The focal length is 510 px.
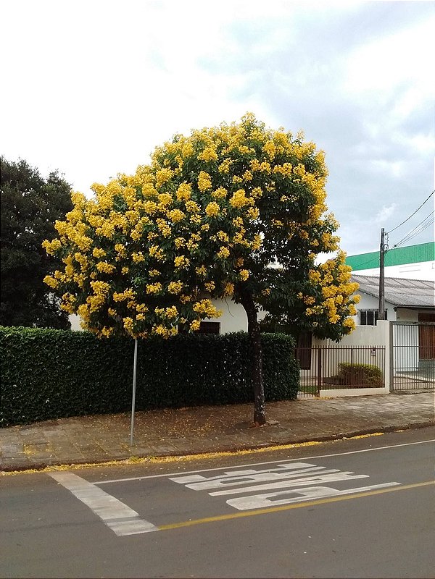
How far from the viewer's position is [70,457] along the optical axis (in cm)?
879

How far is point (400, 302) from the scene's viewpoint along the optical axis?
2305 centimetres

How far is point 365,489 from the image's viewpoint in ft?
21.4

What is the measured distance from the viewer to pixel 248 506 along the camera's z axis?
5.75m

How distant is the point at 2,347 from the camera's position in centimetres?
1109

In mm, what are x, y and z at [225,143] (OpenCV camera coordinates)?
(168, -2943, 10297)

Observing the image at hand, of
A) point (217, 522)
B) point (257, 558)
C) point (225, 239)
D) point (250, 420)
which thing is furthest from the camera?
point (250, 420)

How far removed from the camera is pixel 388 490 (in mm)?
6496

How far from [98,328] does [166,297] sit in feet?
6.63

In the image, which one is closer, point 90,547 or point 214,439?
point 90,547

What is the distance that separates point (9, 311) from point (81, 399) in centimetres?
538

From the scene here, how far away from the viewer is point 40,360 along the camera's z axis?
11.5 meters

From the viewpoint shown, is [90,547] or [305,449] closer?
[90,547]

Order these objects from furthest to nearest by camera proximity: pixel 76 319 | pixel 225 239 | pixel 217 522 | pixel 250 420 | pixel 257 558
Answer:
1. pixel 76 319
2. pixel 250 420
3. pixel 225 239
4. pixel 217 522
5. pixel 257 558

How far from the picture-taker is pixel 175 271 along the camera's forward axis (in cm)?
917

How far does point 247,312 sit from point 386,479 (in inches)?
203

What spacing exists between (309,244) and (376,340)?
29.3 feet

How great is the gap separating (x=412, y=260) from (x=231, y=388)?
103 feet

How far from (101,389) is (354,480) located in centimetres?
696

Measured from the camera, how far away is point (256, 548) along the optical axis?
446 cm

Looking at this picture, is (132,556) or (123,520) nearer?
(132,556)

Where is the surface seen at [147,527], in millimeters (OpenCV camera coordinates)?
(-693, 2359, 5062)

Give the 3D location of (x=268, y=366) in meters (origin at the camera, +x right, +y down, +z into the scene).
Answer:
(1.50, 2.26, 14.96)
